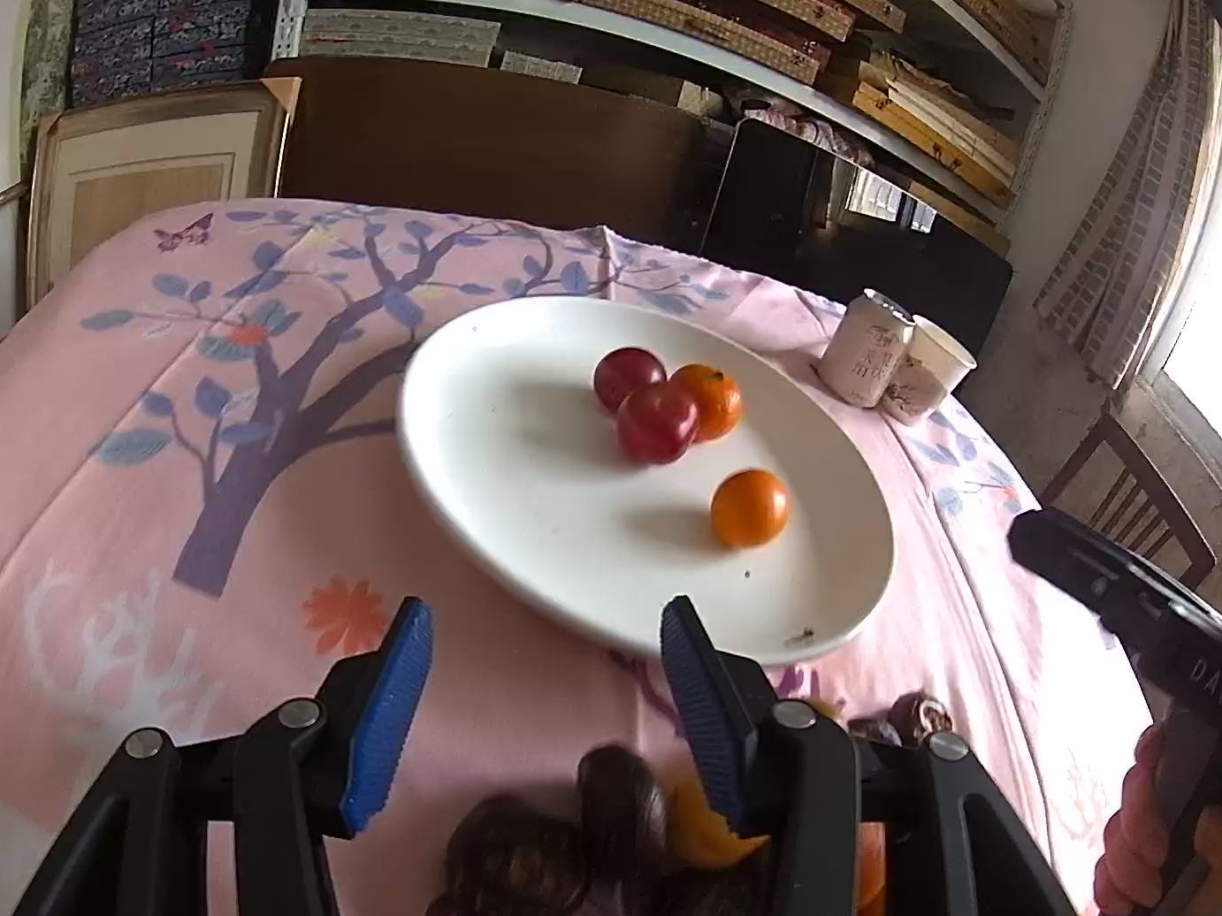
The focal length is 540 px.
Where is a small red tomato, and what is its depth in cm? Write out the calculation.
Pixel: (623, 370)
Edges: (595, 393), (654, 355)
Size in pixels = √((654 − 595)² + (393 − 355)²) = 70 px
True size ≈ 3.8 cm
Distance = focal length × true size / size in pixels = 540 × 3.8 / 70 = 29.3 cm
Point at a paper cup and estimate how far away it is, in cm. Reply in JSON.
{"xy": [933, 366], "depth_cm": 37.0}
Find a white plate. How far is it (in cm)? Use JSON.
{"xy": [510, 450], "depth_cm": 26.0}
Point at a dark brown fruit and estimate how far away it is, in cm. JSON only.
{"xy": [515, 866], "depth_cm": 11.9}
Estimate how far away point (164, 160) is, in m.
0.74
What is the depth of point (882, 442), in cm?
37.6
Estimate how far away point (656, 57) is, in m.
0.92
